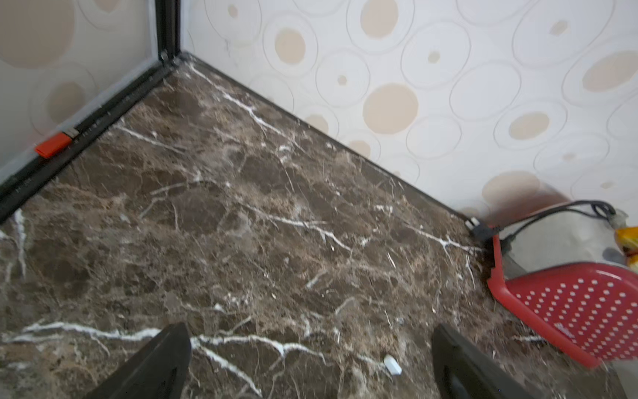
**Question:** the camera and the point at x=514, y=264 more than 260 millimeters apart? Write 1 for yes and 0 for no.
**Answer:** 1

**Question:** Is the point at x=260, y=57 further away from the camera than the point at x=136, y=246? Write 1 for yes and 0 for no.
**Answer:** 1

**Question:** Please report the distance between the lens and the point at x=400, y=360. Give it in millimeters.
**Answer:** It's roughly 366 millimeters from the lens.

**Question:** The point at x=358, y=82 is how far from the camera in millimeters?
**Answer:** Maybe 477 millimeters.

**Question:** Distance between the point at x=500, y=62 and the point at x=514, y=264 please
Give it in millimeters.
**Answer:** About 352 millimeters apart.

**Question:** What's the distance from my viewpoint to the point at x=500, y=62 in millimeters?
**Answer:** It's about 413 millimeters away.

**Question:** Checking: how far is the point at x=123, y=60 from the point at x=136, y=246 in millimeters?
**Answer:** Around 318 millimeters, point to point.

